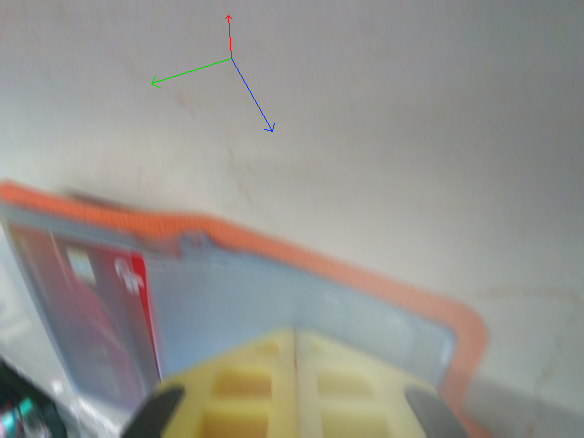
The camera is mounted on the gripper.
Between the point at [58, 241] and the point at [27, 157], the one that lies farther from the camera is the point at [27, 157].
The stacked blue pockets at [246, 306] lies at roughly 9 centimetres from the camera.
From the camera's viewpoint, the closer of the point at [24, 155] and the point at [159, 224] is the point at [159, 224].
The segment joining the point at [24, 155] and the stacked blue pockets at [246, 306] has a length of 11 centimetres.
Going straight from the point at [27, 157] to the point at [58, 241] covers 5 centimetres.
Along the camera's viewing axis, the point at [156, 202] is 11 centimetres out.
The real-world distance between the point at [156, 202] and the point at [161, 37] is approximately 5 centimetres.
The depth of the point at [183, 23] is 8 centimetres.
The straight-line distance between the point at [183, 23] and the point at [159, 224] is 5 centimetres.
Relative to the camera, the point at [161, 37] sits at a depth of 8 centimetres.
